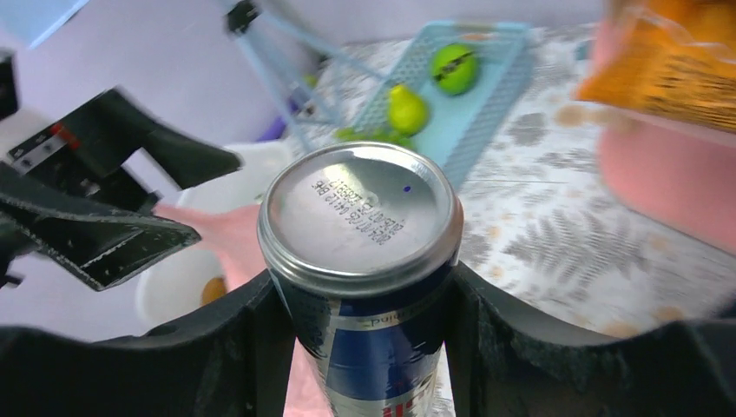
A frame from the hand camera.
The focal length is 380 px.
How far away from the viewer does the spot at [118, 195] sit? Measure in inches. Format: JSON

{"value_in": 12.1}

What depth would a depth sensor at the camera report for the spot at [134, 313]? Measure in inches. Format: JSON

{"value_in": 31.8}

Next: depth of the spot at [570, 23] minus depth of the spot at [632, 147]. Measure in inches. Format: JSON

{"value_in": 6.4}

